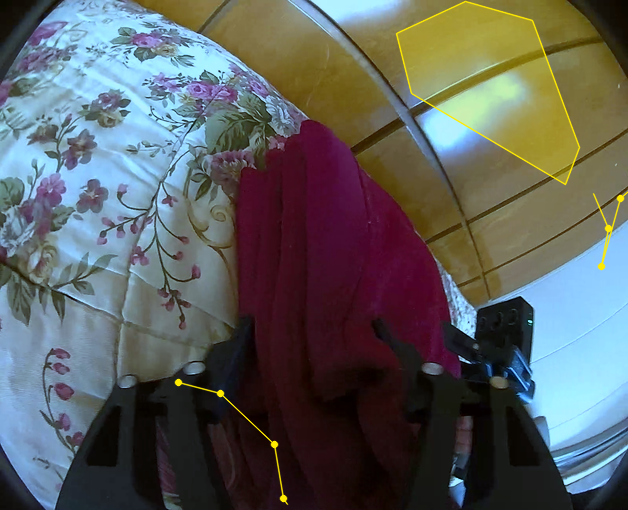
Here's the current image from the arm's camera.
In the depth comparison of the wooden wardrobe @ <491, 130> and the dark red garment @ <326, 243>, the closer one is the dark red garment.
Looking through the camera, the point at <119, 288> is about 2.9 inches away.
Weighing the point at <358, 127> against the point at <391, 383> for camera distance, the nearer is the point at <391, 383>.
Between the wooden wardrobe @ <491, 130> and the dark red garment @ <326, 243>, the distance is 21.2 inches.
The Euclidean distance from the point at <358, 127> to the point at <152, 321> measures 18.2 inches.
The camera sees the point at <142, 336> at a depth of 3.0 inches.
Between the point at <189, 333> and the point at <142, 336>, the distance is 0.9 inches.
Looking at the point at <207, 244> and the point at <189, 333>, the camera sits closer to the point at <189, 333>.
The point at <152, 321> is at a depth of 3.2 inches.
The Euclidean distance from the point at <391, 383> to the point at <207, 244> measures 4.3 inches.
